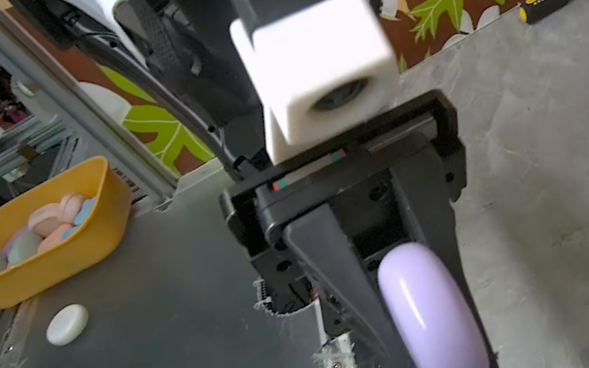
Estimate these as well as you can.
What's the depth of the spot at (356, 267) in this frame (centimetres)? Return JSON.
Answer: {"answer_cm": 16.9}
Report the depth difference of the spot at (510, 233) with respect to the spot at (363, 197). Report lengths in centimetres. Return JSON.
Answer: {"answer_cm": 23.4}
For this photo, is the spot at (15, 152) or the spot at (410, 169) closer to the camera? Return JSON.
Answer: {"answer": "spot at (410, 169)"}
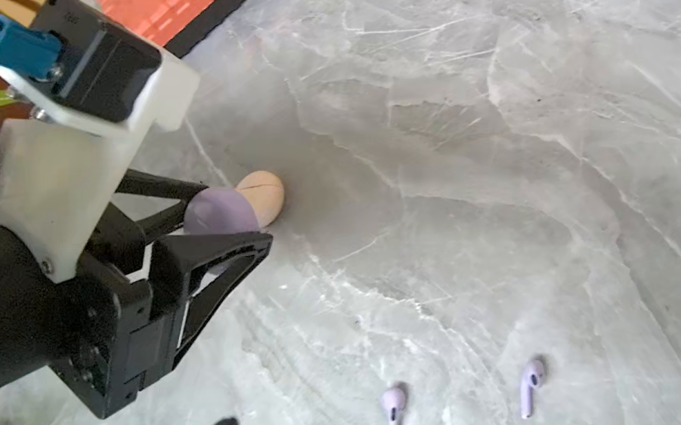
What's the depth of the spot at (190, 40) in this frame (centimetres)? Return JSON.
Answer: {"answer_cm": 59.9}
Report the depth difference of the spot at (254, 1) with respect to the spot at (366, 421). Report lengths in centimetres. Return JSON.
Answer: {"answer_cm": 23.9}
For this photo, is the spot at (110, 319) or the spot at (539, 76) closer to the camera? Return JSON.
Answer: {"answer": "spot at (110, 319)"}
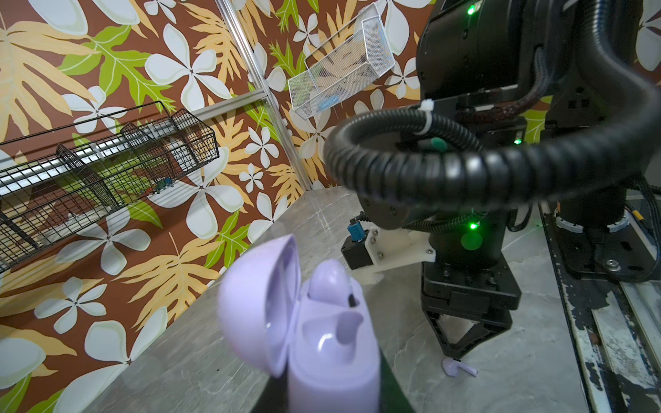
What's the depth of the spot at (237, 180) in this frame (centimetres)? Return JSON.
Answer: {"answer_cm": 77.0}
For this photo, is the spot at (266, 169) or the spot at (393, 301) closer to the camera? Return JSON.
Answer: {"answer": "spot at (393, 301)"}
